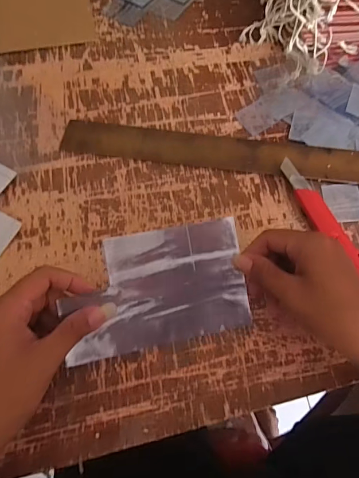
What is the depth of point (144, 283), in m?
0.34
